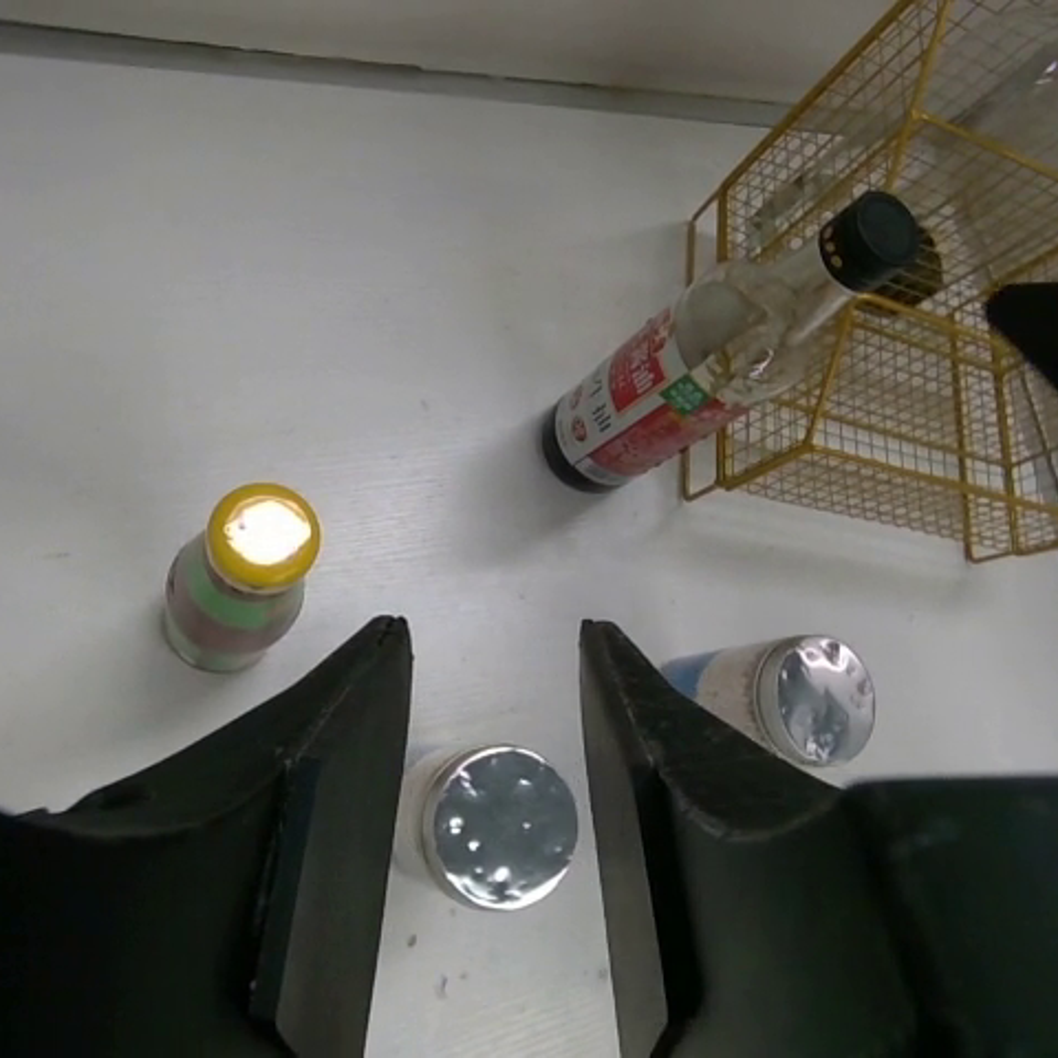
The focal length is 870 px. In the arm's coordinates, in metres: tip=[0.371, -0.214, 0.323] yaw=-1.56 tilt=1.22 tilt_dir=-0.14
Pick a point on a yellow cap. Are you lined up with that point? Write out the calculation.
Yellow cap: at (265, 530)
Where the gripper would land, going straight down: (274, 747)
Gap right in the image ≈ -0.029 m
Gap up in the image ≈ 0.051 m
Image right, in the arm's axes = (cos(yaw), sin(yaw)) = (cos(-1.56), sin(-1.56)) = (0.011, -1.000)
Image up, in the arm's axes = (-sin(yaw), cos(yaw)) = (1.000, 0.011)
Move = gap right × image right + gap up × image up = -0.029 × (0.011, -1.000) + 0.051 × (1.000, 0.011) = (0.051, 0.030) m
Target = tip + move = (0.371, -0.214) + (0.051, 0.030) = (0.422, -0.184) m
Length of the move = √(0.051² + 0.030²) = 0.059 m
Lined up (within 0.02 m)? 0.059 ≥ 0.02, so no
